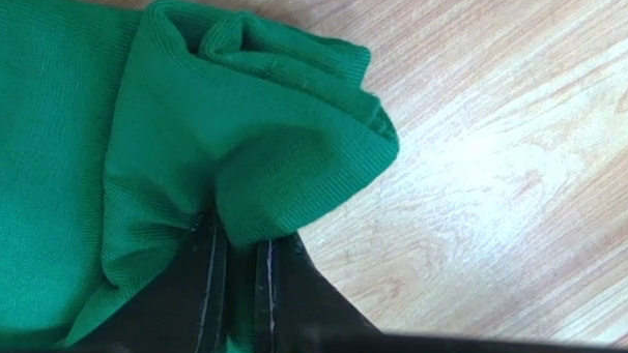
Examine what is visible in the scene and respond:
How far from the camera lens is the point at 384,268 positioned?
19.5 cm

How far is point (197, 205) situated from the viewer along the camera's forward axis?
136 mm

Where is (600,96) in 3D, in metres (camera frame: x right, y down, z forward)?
(0.075, -0.021, 0.186)

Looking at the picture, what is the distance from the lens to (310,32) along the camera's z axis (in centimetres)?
14.4

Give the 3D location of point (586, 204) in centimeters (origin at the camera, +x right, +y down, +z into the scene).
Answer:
(8.0, 0.8, 21.0)

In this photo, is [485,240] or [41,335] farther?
[485,240]

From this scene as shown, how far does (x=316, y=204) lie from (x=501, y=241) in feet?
0.313

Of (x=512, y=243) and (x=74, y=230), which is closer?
(x=74, y=230)

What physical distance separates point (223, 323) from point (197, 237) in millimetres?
25

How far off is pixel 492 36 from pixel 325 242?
6.7cm

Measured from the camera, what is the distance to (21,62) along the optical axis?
0.122 m

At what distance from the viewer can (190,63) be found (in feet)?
0.409

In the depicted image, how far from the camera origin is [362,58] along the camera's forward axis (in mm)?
142

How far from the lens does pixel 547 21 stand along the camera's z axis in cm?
16.5

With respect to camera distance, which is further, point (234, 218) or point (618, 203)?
point (618, 203)

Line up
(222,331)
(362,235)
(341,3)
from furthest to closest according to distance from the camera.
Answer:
(362,235)
(341,3)
(222,331)

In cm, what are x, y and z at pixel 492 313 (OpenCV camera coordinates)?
(5.7, 4.4, 22.5)

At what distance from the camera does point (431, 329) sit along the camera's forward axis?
0.719 feet

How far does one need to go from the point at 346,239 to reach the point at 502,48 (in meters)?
0.063

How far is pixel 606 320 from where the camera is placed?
25.1 centimetres

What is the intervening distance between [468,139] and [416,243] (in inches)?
1.36

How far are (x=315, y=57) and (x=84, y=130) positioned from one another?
5.0cm

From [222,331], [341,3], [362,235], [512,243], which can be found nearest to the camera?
[222,331]
